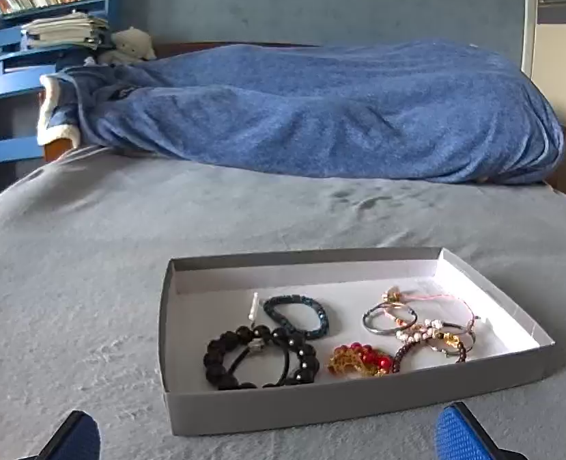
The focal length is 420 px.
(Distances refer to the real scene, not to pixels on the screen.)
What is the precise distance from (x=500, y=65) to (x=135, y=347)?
4.069 ft

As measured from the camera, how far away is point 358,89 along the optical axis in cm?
109.6

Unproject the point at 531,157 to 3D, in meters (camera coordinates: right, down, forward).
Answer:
(0.633, -0.208, 0.937)

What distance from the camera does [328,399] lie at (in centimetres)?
23.1

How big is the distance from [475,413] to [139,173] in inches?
30.75

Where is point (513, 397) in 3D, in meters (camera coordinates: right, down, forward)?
(0.177, 0.119, 0.265)

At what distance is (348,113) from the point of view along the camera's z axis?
1.013 meters

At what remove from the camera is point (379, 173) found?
0.989 meters

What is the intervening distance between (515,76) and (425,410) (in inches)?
44.24

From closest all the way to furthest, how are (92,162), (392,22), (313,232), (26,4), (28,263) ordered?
(28,263)
(313,232)
(92,162)
(26,4)
(392,22)

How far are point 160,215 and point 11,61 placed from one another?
1.105 m

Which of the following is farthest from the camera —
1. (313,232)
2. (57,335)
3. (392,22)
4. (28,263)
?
(392,22)

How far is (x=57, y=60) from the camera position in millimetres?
1177

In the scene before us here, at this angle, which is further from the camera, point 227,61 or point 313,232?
point 227,61

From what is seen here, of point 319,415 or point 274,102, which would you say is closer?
point 319,415

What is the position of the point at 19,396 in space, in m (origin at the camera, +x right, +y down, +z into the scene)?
(-0.185, 0.110, 0.235)

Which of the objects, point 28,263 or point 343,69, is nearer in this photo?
point 28,263

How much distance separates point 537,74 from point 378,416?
211.5 centimetres

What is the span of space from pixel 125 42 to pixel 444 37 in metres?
1.382

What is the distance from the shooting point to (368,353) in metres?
0.304

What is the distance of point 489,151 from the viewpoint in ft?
3.086

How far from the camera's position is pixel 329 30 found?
1675 mm

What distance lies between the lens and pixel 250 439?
0.746ft
